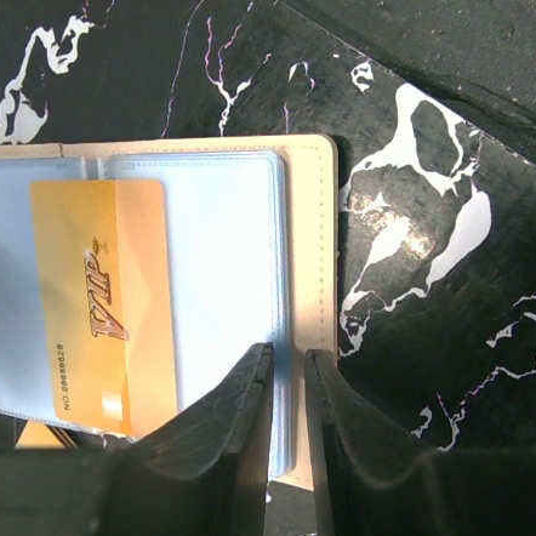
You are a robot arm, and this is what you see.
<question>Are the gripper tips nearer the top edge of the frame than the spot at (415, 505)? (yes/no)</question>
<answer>Yes.</answer>
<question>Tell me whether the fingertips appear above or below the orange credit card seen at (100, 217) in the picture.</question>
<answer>The fingertips appear below the orange credit card seen at (100, 217) in the picture.</answer>
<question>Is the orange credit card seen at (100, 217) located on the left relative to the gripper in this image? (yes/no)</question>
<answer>yes</answer>
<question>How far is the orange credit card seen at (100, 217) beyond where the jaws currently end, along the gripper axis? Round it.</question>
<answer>About 4cm, forward only.</answer>
